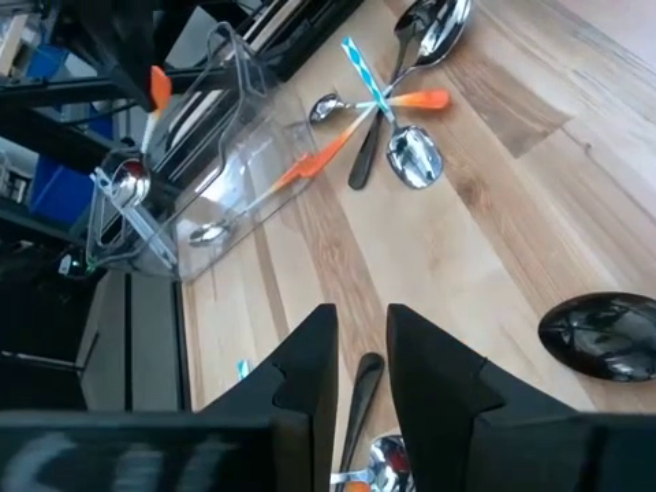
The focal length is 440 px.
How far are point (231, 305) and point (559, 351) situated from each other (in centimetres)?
30.7

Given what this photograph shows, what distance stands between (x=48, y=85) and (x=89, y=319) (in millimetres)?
2691

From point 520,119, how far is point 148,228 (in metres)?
0.433

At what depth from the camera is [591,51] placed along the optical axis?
0.287 m

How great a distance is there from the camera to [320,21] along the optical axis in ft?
1.595

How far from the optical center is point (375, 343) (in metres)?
0.317

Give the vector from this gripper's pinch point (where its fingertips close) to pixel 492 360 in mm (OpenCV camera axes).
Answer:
(87, 48, 150)

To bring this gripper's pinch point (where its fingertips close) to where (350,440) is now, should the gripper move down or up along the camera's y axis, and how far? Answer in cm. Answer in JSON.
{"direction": "down", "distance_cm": 11.3}

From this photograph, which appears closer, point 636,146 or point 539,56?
point 636,146

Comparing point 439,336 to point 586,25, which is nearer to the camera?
point 439,336

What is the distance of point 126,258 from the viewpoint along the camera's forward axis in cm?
51.1

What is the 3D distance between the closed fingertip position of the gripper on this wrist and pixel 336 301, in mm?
248

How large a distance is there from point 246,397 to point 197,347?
16.78 inches

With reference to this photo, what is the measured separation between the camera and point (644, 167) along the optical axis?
9.54 inches

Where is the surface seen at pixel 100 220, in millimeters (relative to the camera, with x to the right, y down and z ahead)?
(-274, -30, 526)

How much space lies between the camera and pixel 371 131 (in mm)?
387

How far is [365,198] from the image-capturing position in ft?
1.225

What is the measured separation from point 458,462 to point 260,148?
468 mm

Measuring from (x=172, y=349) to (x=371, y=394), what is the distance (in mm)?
277

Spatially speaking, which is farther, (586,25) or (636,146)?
(586,25)

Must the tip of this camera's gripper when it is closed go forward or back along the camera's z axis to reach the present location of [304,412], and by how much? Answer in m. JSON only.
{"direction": "back", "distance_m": 0.051}

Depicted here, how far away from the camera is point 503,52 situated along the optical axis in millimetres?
332

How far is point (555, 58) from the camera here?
0.989ft

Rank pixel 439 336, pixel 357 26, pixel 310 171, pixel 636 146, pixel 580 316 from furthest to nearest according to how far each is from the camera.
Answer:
pixel 357 26
pixel 310 171
pixel 636 146
pixel 580 316
pixel 439 336

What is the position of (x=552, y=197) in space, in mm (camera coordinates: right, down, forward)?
(137, -29, 270)

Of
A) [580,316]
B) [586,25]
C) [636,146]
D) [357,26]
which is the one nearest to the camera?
[580,316]

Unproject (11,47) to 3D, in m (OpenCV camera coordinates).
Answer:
(-1.377, -0.864, 1.881)
